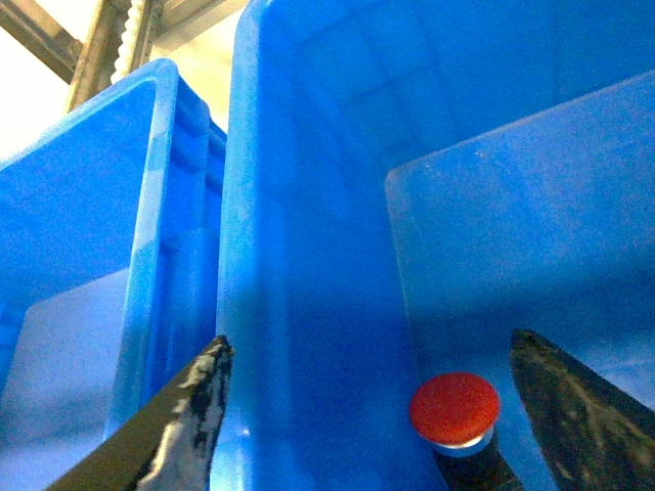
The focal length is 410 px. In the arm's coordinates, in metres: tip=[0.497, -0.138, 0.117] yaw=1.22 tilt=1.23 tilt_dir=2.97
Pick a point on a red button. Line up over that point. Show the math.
Red button: pixel (455, 410)
Going straight down, the gripper lands at: (430, 399)
Offset right in the image ≈ 0.008 m
Offset up in the image ≈ -0.005 m
Image right, in the arm's axes = (cos(yaw), sin(yaw)) = (cos(1.22), sin(1.22)) = (0.344, 0.939)
Image up, in the arm's axes = (-sin(yaw), cos(yaw)) = (-0.939, 0.344)
Move = offset right × image right + offset up × image up = 0.008 × (0.344, 0.939) + (-0.005) × (-0.939, 0.344) = (0.007, 0.006) m
New position = tip + move = (0.497, -0.138) + (0.007, 0.006) = (0.504, -0.132) m
Length of the move = √(0.007² + 0.006²) = 0.009 m
Lined up to begin with (within 0.02 m)? 0.009 < 0.02, so yes
